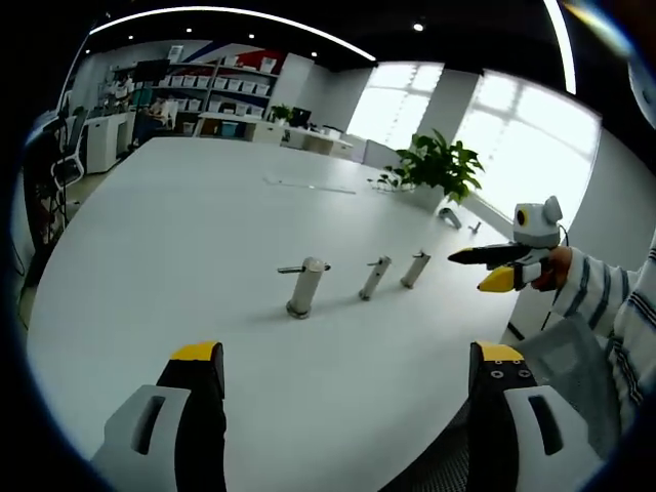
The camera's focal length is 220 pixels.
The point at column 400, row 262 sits 1.3 ft from the camera.
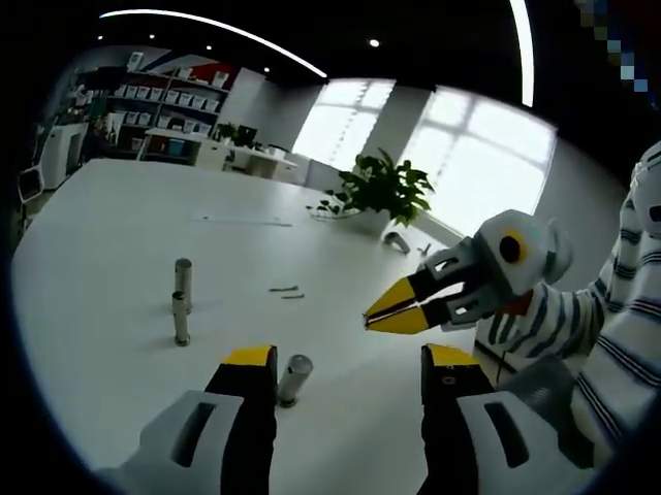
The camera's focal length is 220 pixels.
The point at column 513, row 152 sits 5.6 ft from the camera.
